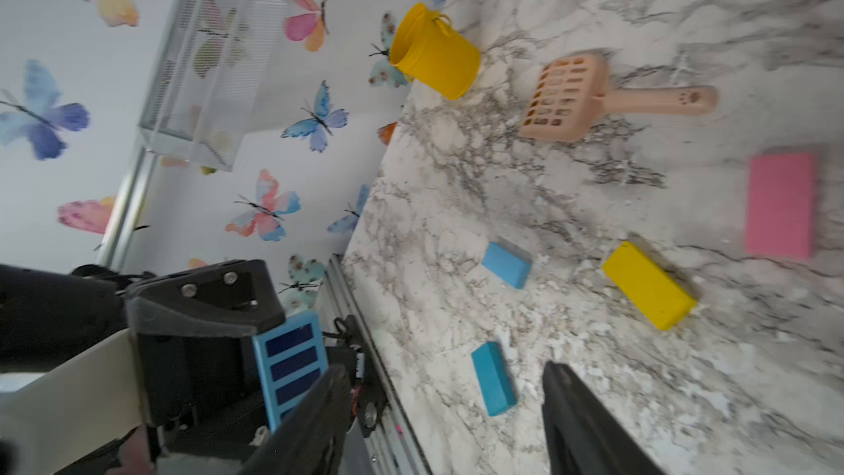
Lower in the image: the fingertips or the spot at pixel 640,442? The spot at pixel 640,442
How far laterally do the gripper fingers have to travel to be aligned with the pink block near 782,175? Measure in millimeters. right 219
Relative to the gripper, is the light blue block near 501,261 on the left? No
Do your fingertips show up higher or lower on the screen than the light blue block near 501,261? Lower
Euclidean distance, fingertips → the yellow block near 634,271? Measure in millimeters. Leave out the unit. 225
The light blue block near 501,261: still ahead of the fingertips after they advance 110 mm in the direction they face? Yes
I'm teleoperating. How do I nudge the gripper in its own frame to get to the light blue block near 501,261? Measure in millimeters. right 70; down 134; forward 239
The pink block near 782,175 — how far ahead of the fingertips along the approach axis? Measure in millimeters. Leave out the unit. 132
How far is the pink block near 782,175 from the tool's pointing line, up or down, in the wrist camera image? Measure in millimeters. up 9
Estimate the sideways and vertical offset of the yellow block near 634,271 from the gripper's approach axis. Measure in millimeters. right 154; down 74
